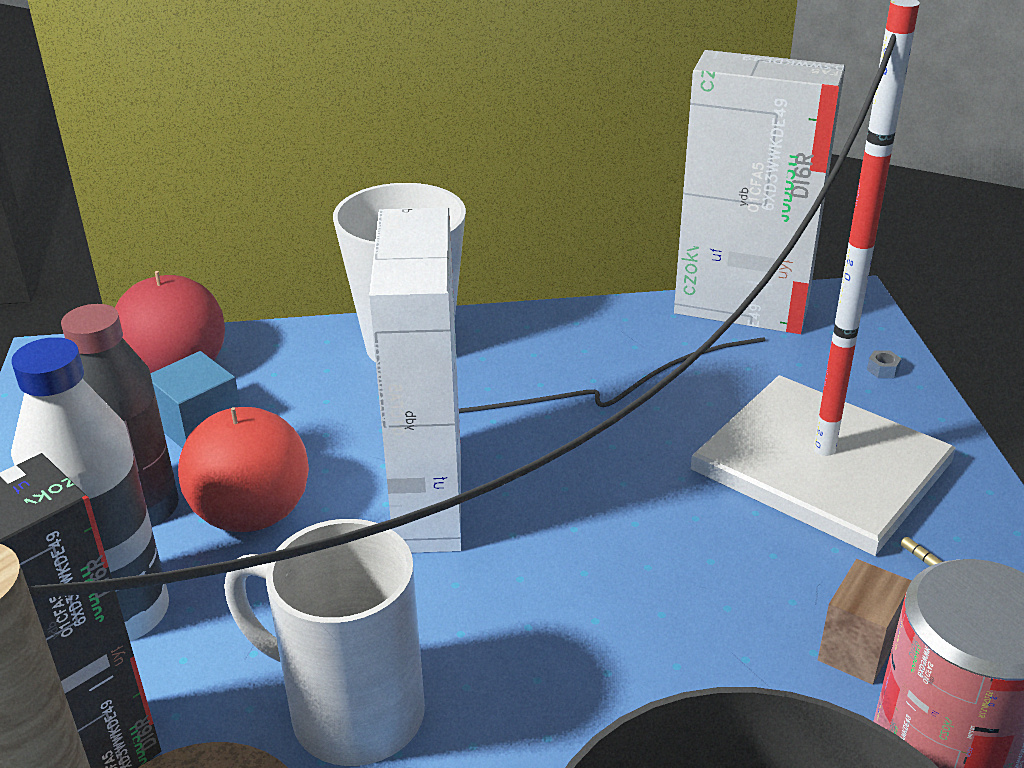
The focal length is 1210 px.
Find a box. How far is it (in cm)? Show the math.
Location: (418, 372)
Opposite edges: (407, 209), (421, 508)
Size in the image = sqrt((421 - 407)^2 + (508 - 209)^2) = 299 px
Actual size: about 16.6 cm
Depth = focal length * actual size / size in the image = 1210 * 16.6 / 299 = 67.2 cm
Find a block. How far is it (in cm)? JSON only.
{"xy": [192, 394], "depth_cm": 75.7}
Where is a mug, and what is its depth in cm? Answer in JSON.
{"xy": [346, 658], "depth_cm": 53.7}
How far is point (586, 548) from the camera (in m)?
0.701
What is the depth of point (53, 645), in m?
0.512
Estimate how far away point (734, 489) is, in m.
0.738
